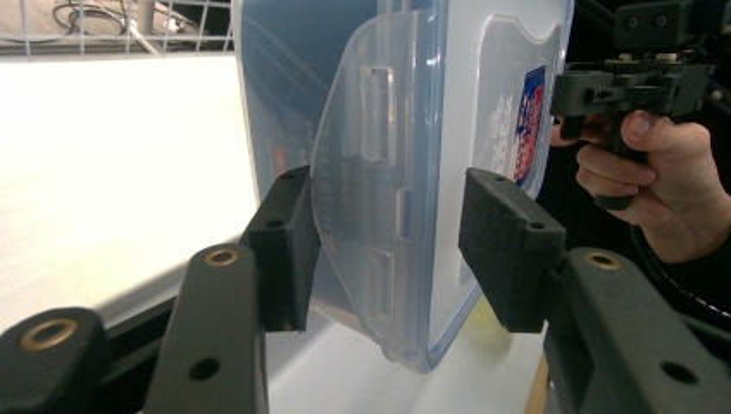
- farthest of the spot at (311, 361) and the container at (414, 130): the spot at (311, 361)
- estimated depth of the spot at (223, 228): 41 cm
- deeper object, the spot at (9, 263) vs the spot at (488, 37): the spot at (9, 263)
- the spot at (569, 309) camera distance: 7 cm
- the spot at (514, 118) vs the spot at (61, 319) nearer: the spot at (61, 319)
